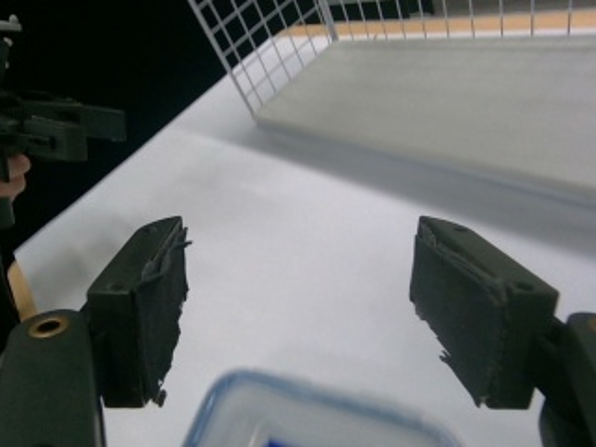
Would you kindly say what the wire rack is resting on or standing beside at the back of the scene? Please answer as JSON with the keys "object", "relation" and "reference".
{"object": "wire rack", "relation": "on", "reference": "white table"}

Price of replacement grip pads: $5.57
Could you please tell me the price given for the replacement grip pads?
$5.57

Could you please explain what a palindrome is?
A palindrome is a word or phrase that reads the same forwards and backwards, such as "level".

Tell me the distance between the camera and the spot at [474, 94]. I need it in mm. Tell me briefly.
It's about 338mm away.

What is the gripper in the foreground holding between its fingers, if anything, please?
Nothing.

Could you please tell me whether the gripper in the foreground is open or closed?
It is open.

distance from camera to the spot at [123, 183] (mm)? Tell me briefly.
Roughly 503mm from the viewpoint.

